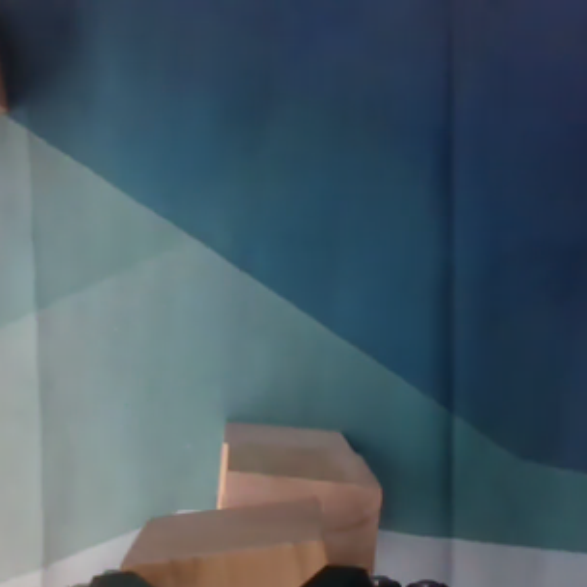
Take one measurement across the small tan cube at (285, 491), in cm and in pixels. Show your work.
Physical size ~ 5.9 cm
Edge pixels: (221, 483), (380, 505)
Size in the image = sqrt((380 - 221)**2 + (505 - 483)**2) = 161 px
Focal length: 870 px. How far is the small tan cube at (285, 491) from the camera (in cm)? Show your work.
Distance from the camera = focal length * physical size / size in the image = 870 * 5.9 / 161 = 31.9 cm
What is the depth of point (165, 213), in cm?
42.9
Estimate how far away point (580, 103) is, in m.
0.425
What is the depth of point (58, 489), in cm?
43.9
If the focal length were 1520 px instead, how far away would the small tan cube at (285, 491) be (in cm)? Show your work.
Distance from the camera = focal length * physical size / size in the image = 1520 * 5.9 / 161 = 55.7 cm
